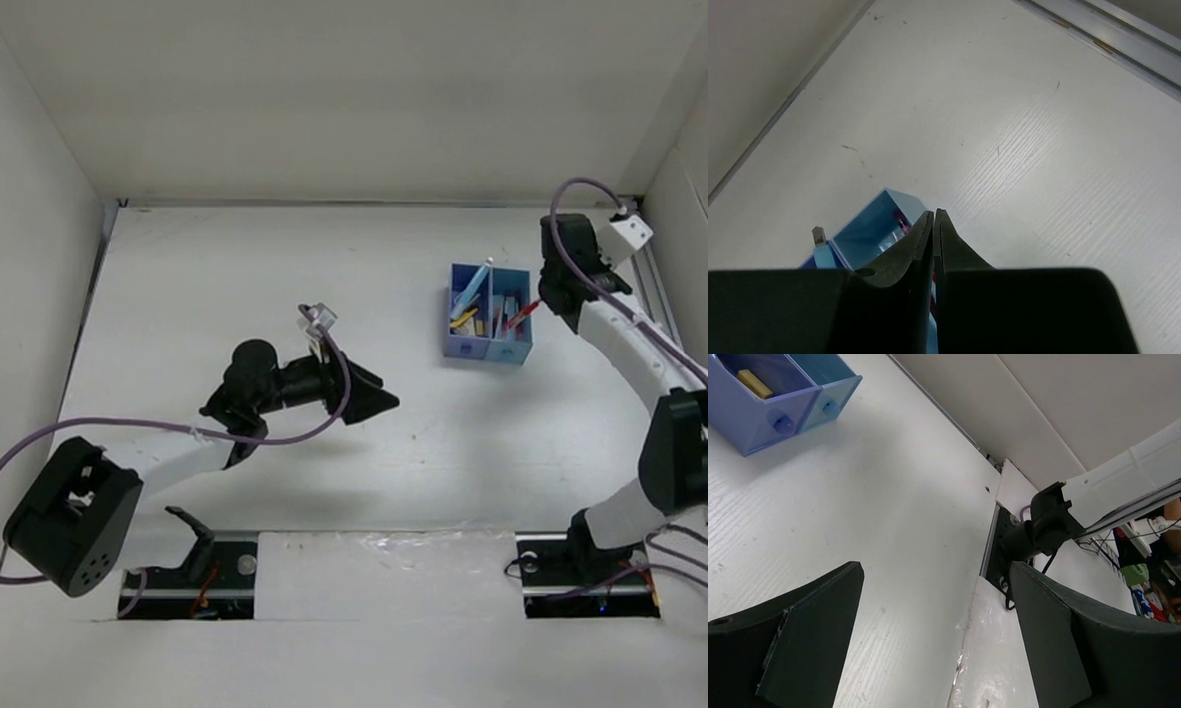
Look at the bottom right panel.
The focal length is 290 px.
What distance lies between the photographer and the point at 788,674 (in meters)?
0.08

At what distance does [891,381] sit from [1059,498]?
371 millimetres

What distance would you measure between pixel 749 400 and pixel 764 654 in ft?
0.83

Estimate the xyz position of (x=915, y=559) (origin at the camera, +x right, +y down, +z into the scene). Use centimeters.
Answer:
(-4.0, 3.2, 37.7)

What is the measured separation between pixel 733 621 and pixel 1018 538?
452 millimetres

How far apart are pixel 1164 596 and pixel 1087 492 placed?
14.606ft

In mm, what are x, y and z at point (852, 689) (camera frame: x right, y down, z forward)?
(-84, 138, 257)

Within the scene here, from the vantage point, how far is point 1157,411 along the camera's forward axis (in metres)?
0.58

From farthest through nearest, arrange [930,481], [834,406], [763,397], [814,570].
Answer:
1. [930,481]
2. [834,406]
3. [763,397]
4. [814,570]

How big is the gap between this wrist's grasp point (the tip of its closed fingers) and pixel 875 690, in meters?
0.19

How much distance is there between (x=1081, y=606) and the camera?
0.276 ft

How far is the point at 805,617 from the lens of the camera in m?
0.09

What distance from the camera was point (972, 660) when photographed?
36.0 cm

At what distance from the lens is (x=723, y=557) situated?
236mm

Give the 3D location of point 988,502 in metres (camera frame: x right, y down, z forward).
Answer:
(0.083, -0.066, 0.574)

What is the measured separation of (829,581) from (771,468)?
0.816ft

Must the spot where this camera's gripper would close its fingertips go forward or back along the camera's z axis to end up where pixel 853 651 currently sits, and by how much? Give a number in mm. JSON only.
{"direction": "forward", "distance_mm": 123}

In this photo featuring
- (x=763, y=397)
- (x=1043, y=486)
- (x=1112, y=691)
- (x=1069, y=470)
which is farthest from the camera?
(x=1043, y=486)

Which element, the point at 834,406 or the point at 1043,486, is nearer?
the point at 834,406

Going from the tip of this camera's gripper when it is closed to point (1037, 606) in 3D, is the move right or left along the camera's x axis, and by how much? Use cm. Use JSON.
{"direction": "right", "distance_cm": 3.9}

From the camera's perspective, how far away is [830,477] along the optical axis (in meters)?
0.34

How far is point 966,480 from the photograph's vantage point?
0.55 meters

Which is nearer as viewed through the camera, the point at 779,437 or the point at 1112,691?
the point at 1112,691

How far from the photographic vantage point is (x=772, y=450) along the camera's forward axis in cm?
30.8

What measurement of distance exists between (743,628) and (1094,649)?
0.08 m

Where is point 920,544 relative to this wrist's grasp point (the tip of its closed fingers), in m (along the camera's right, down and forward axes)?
(-0.030, -0.004, 0.245)

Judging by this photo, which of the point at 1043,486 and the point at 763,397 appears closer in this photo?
the point at 763,397
